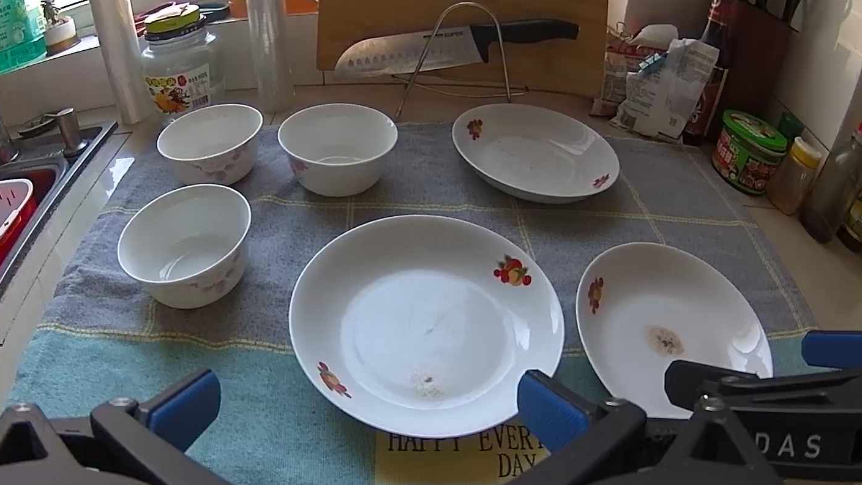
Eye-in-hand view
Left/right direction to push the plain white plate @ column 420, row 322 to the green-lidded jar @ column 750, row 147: right.
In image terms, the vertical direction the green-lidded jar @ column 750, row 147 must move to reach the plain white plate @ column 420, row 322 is down.
